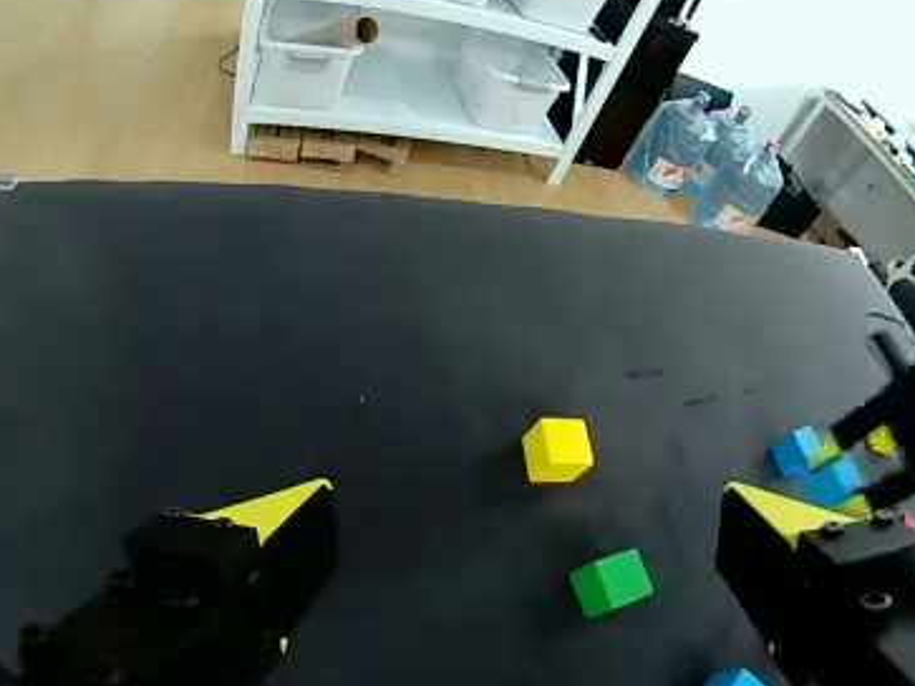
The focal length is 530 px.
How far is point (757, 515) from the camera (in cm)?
8.8
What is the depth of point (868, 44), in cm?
226.6
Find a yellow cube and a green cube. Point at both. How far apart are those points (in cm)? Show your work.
Yellow cube: pixel (560, 442), depth ≈ 30.2 cm
Green cube: pixel (616, 581), depth ≈ 25.4 cm
Offset in the image plane ≈ 7.4 cm
Depth offset = 30.2 − 25.4 = 4.8 cm
Straight-line distance = √(offset in the image plane² + depth offset²) = √(7.4² + 4.8²) = 8.8 cm
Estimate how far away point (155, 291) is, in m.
0.282
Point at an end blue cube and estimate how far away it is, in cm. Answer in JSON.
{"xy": [795, 450], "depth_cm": 38.4}
